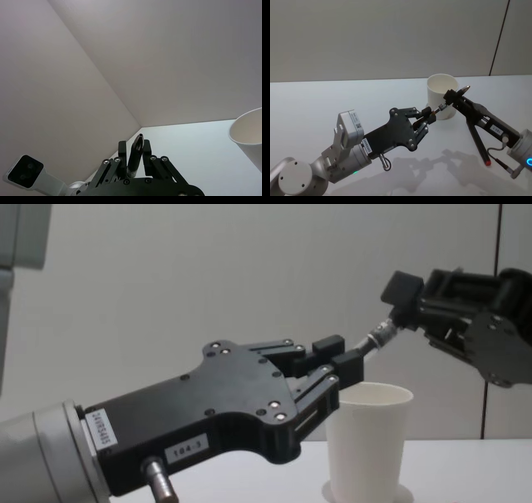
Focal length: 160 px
As far as I can tell, the pen at x=135, y=157 is 160 millimeters from the camera.
The estimated depth of pixel x=42, y=111 from the camera is 702 millimeters.
Comparing pixel x=194, y=176 with pixel x=51, y=125, the object at greater depth is pixel x=51, y=125.
The distance between the lens and pixel x=44, y=60 is 732 millimeters.
The camera is separated from pixel x=214, y=83 by 454 millimeters.
From where the picture was taken, pixel x=51, y=112 is about 717 millimeters away.
The camera sees pixel x=155, y=142 at a depth of 661 millimeters.
